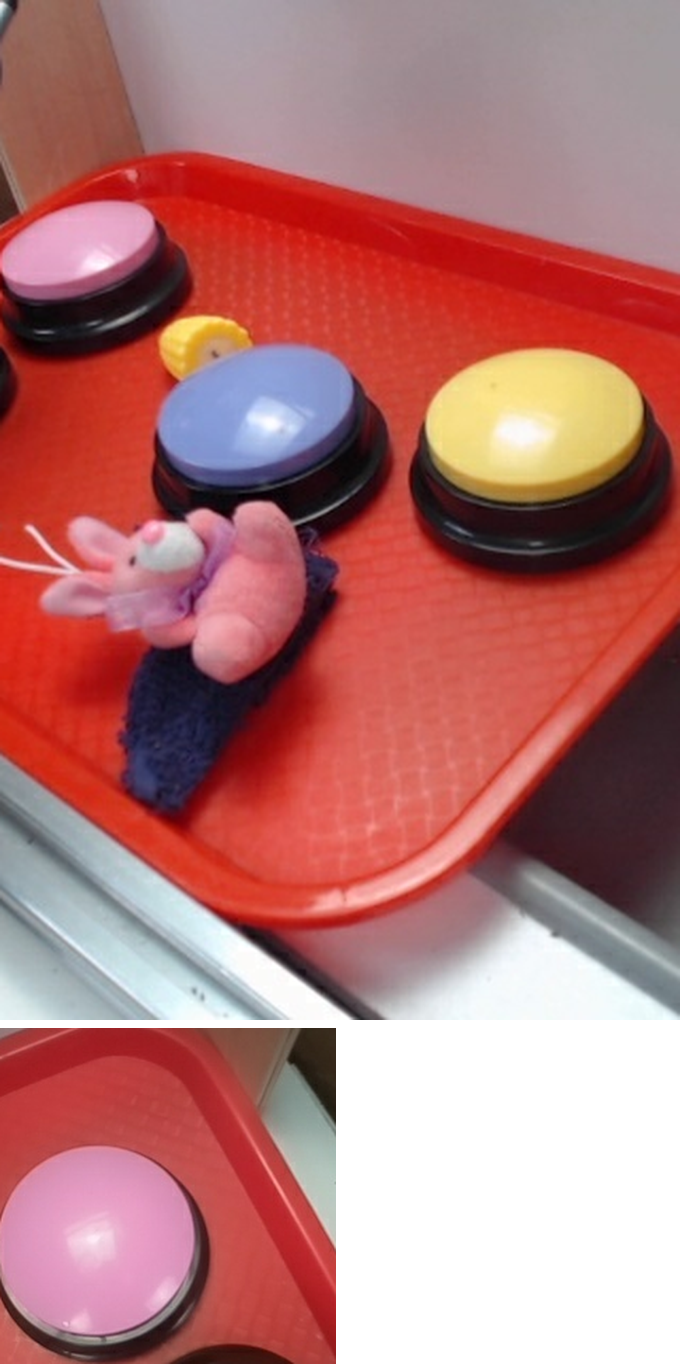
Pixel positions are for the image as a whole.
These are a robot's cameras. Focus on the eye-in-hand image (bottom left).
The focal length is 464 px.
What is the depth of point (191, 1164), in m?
0.211
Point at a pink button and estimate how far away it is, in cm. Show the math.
Pixel: (95, 1244)
Endpoints: (98, 1146), (98, 1336)
Span in the image = 1336 - 1146 = 190 px
True span ~ 6.9 cm
Distance = focal length * true span / span in the image = 464 * 6.9 / 190 = 16.9 cm
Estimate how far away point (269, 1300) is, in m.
0.198
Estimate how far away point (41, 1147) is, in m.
0.207
